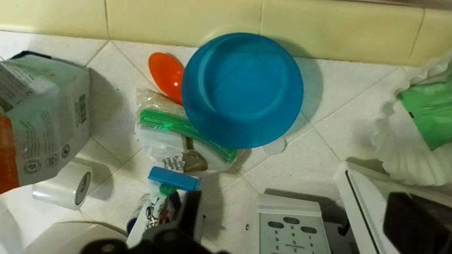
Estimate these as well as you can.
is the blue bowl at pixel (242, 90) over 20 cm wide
No
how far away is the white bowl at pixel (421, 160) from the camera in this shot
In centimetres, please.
38.6 cm
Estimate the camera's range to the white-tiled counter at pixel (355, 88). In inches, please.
14.5 in
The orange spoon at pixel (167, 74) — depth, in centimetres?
36.4 cm
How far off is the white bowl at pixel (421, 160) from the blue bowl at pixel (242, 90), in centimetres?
21.8 cm
